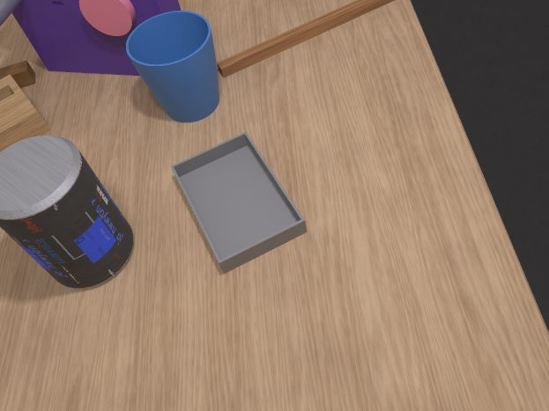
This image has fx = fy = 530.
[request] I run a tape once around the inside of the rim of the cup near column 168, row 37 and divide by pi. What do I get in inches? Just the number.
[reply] 2.9
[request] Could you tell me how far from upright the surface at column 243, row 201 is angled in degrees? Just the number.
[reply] 90
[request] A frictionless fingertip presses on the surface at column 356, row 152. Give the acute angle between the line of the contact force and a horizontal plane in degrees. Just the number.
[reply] 90
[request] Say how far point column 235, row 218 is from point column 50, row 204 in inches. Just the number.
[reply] 6.0
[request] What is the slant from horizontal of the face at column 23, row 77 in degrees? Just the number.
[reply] 90
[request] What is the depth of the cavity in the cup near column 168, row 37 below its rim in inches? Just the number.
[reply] 2.9
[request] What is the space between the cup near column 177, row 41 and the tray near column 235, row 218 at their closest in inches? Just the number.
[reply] 2.1
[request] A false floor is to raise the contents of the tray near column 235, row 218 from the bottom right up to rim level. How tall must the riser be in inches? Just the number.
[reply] 0.6
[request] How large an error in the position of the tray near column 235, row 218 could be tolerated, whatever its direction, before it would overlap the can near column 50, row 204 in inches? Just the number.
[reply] 2.1
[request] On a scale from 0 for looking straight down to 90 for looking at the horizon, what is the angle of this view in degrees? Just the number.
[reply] 36
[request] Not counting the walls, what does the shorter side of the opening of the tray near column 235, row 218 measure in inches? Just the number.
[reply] 2.8
